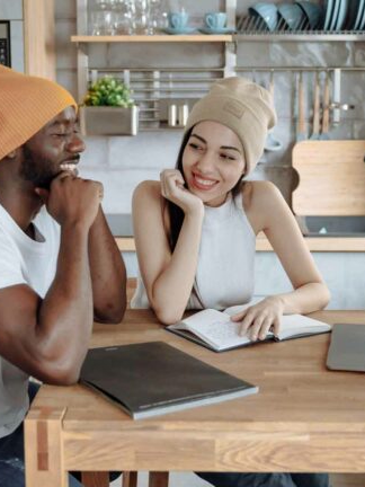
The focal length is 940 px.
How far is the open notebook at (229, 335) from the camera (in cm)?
199.8
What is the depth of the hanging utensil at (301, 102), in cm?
396.3
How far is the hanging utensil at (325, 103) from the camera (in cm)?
394.7
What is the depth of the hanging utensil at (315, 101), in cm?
393.8
